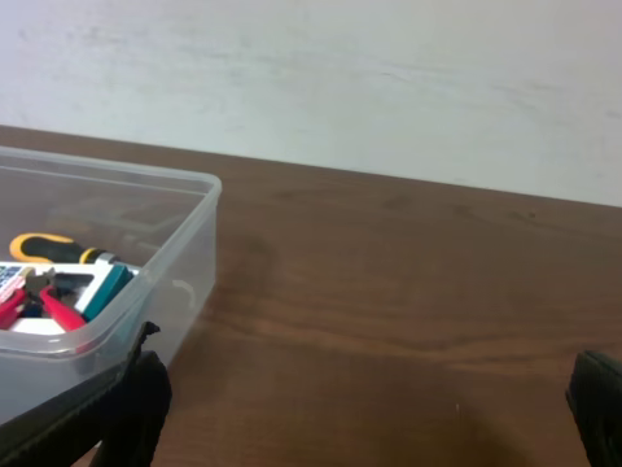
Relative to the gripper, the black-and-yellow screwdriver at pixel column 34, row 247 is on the left.
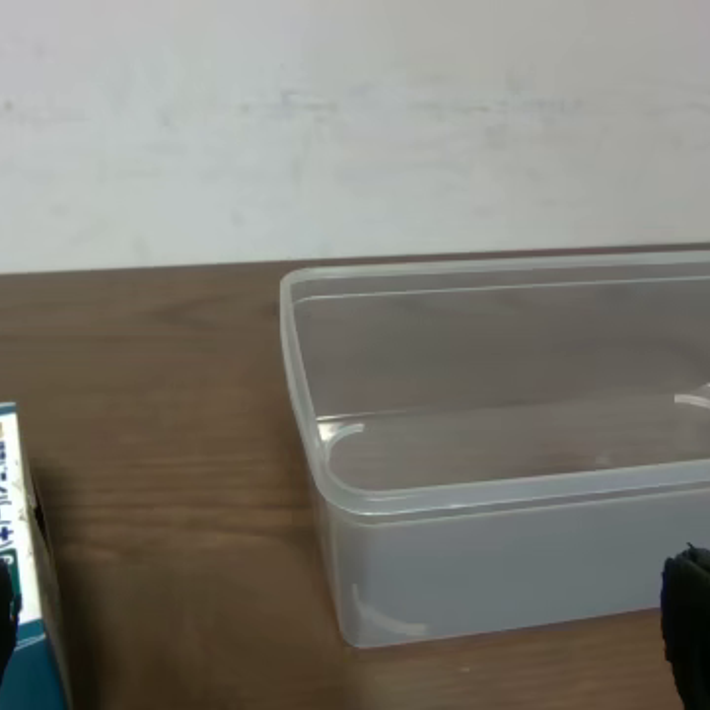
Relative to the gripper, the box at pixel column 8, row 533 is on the left.
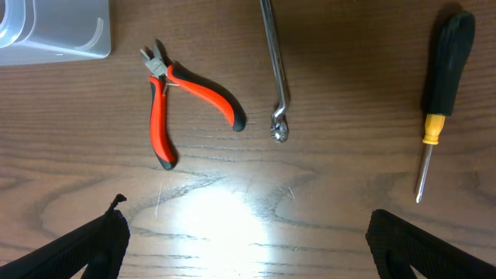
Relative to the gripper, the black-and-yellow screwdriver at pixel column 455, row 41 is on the right.
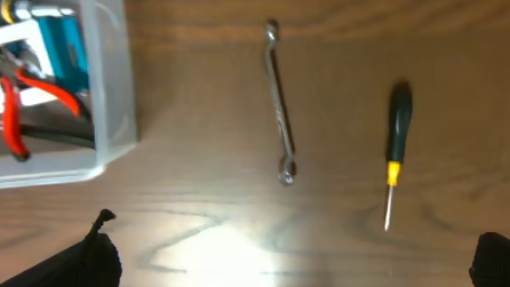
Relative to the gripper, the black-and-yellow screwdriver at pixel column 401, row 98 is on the right.
